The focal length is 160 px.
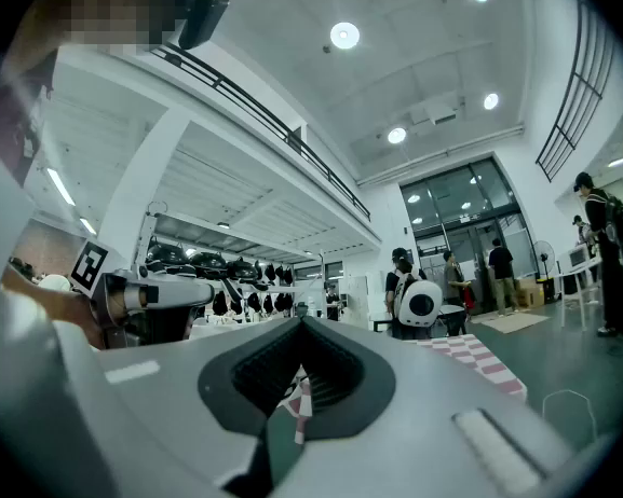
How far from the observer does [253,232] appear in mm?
3742

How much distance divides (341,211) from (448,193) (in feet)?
13.231

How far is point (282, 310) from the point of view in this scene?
7.289ft

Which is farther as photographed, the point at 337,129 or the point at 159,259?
the point at 337,129

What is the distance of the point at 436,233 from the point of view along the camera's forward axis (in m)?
4.147

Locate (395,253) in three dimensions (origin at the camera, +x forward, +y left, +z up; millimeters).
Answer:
(1664, -907, -59)

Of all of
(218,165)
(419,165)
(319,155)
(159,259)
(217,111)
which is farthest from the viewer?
(419,165)

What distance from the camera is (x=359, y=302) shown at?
4.522m

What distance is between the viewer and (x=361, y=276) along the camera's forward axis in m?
4.705

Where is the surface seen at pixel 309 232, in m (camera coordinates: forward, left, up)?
(4.026, 0.052, 0.415)

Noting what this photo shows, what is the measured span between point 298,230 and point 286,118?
2810 mm

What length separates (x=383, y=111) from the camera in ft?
11.561

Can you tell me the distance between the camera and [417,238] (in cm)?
448.8

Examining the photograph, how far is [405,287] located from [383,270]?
11.941 feet

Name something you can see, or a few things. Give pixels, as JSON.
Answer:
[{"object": "cloth", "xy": [298, 395]}]

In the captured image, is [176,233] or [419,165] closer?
[176,233]

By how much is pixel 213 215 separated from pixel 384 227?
4.716 meters

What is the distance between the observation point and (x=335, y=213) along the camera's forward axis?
8.804 feet
